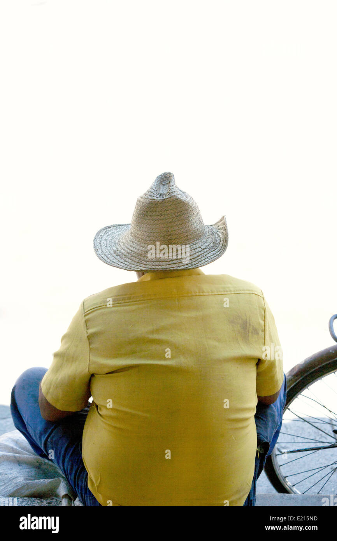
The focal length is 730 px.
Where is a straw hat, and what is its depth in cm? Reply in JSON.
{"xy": [163, 233], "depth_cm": 176.6}
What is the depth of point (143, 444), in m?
1.643
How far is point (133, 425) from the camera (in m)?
1.642
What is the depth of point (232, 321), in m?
1.675
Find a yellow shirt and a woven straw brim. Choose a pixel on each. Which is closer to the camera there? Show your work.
Yellow shirt: pixel (169, 387), depth ≈ 161.0 cm
Woven straw brim: pixel (138, 253), depth ≈ 178.0 cm
Comparison: 161.0 < 178.0
Closer to the camera: yellow shirt
